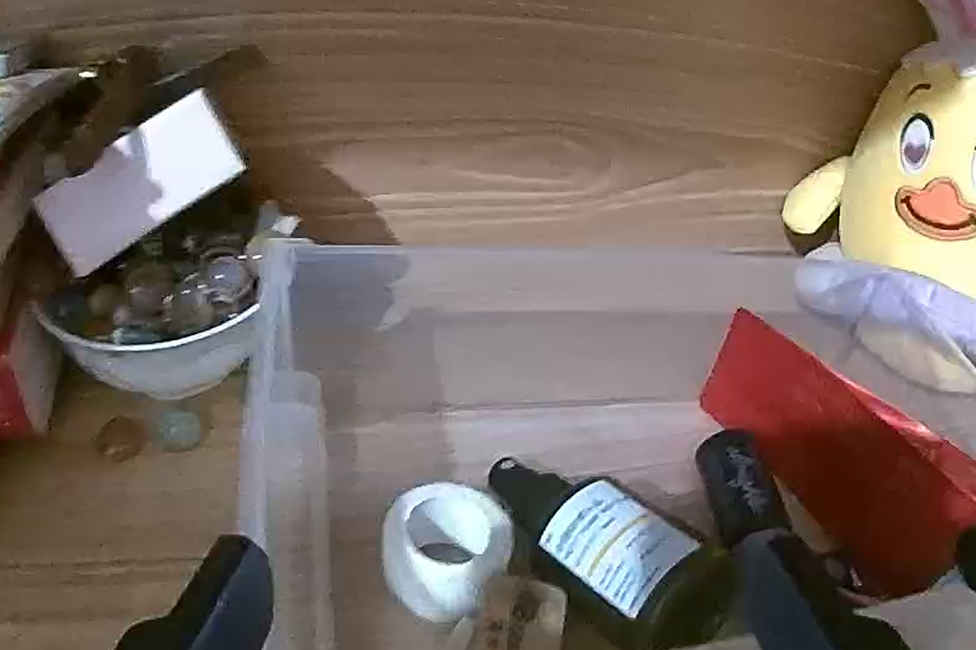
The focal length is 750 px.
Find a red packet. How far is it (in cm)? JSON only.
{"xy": [886, 489], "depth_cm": 24.9}
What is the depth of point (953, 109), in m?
0.294
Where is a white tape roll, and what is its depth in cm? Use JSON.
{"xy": [447, 538], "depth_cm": 22.7}
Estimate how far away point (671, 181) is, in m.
0.387
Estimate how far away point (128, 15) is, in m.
0.251
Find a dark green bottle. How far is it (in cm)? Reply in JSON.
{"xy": [656, 587], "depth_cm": 18.8}
